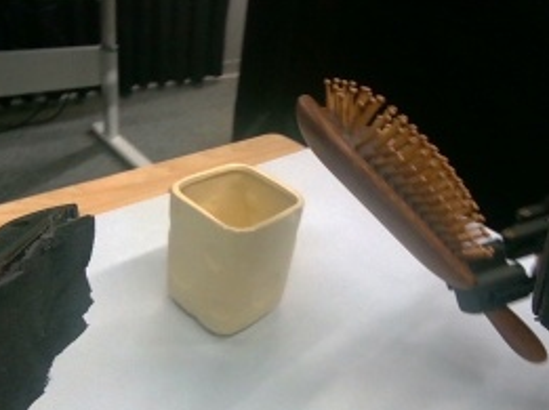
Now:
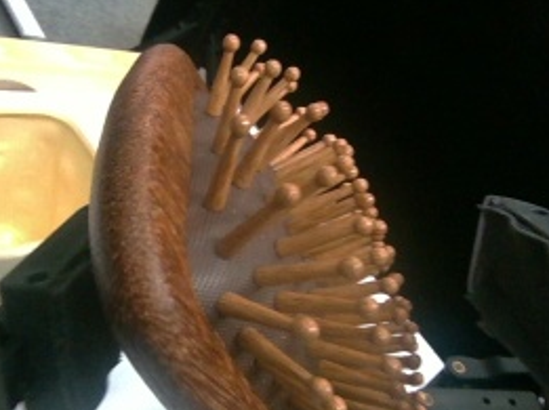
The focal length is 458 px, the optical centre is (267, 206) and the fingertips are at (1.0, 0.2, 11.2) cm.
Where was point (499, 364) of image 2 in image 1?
out of view
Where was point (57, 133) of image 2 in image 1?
[240, 180]
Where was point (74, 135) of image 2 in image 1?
[251, 176]
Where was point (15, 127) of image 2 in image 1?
[220, 182]
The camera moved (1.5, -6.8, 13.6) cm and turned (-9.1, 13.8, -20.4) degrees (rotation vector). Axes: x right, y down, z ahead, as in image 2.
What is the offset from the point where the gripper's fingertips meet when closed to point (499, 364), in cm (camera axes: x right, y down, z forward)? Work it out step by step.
Match in image 1: out of view, so can't triangulate
Depth by eye ~ 19.0 cm
Right of the camera = (x - centre x) * depth / focal length = (499 - 267) * 19.0 / 458 = 9.6 cm
Down from the camera = (y - centre y) * depth / focal length = (364 - 206) * 19.0 / 458 = 6.6 cm
Offset = (right, down, depth) - fingertips = (9.6, 6.6, 19.0) - (1.0, 0.2, 11.2) = (8.6, 6.4, 7.8) cm
If I closed now, would that point be between the fingertips? no
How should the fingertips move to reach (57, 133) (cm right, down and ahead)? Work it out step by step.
Match in image 1: (240, 180)
Lens distortion: small
With the camera's turn undone = (240, 180) rotated by (9.1, -13.8, 20.4) degrees = (151, 75)
Disparity in x = 151 - 57 = 94 px
Pixels from centre = 151 - 267 = -116 px
Depth = (focal length * move right - pixels from centre * move ahead) / disparity = (458 * 1.5 - (-116) * 13.6) / 94 = (687 - (-1577.6)) / 94 = 2264.6 / 94 = 24.1 cm
Right of the camera = (x - centre x) * depth / focal length = (57 - 267) * 24.1 / 458 = -11.1 cm
Down from the camera = (y - centre y) * depth / focal length = (133 - 206) * 24.1 / 458 = -3.8 cm
Offset = (right, down, depth) - fingertips = (-11.1, -3.8, 24.1) - (1.0, 0.2, 11.2) = (-12.1, -4.0, 12.9) cm
If I closed now, would that point be between the fingertips? no
